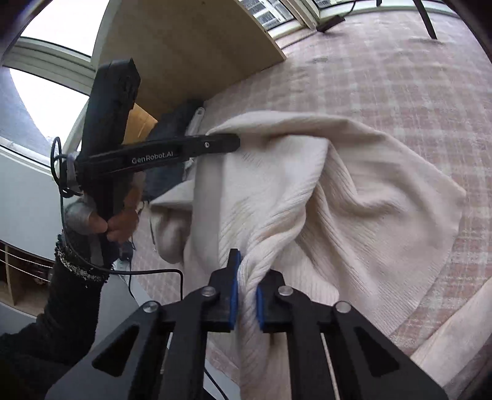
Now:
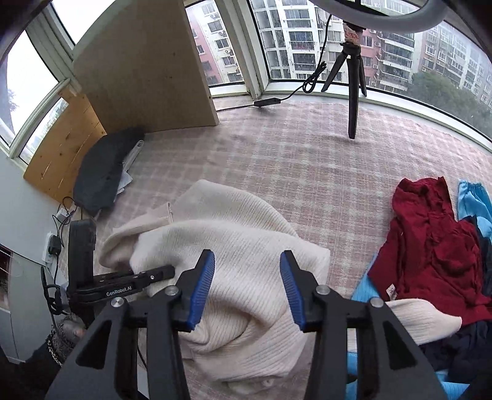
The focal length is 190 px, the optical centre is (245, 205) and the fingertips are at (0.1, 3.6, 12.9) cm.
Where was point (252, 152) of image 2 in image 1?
[343, 67]
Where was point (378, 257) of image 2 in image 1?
out of view
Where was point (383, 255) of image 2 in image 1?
out of view
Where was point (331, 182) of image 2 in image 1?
[447, 80]
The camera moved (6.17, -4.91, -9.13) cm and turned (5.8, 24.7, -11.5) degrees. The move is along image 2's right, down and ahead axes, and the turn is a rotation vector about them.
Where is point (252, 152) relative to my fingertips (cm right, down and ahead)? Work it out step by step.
Match in image 1: (343, 67)
Lens distortion: too large to triangulate
Estimated depth ≈ 33.3 cm
Right of the camera ≈ 1.2 cm
Down from the camera ≈ -9.5 cm
From the fingertips = (right, down, depth) − fingertips = (1.2, -9.5, 33.3) − (0.1, 3.6, 12.9) = (1.1, -13.1, 20.4) cm
Would closing now pinch that exact spot? no
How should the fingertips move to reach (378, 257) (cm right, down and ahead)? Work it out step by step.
Match in image 1: out of view, so can't triangulate
Estimated depth ≈ 19.3 cm
Right of the camera ≈ 17.1 cm
Down from the camera ≈ 6.7 cm
From the fingertips = (right, down, depth) − fingertips = (17.1, 6.7, 19.3) − (0.1, 3.6, 12.9) = (17.0, 3.1, 6.4) cm
Would closing now pinch that exact spot? no
